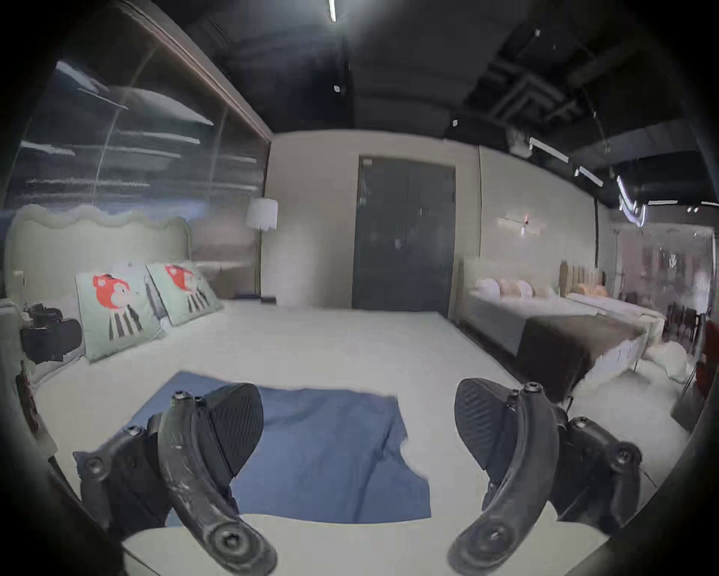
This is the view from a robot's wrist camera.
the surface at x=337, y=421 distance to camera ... 0.4m.
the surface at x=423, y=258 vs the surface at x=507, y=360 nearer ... The surface at x=507, y=360.
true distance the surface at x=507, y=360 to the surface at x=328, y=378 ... 1.8m.
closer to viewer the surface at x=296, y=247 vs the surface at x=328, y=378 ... The surface at x=328, y=378.
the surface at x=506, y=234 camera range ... 2.8m.
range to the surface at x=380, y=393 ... 0.5m.
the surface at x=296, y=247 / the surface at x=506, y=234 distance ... 3.2m.
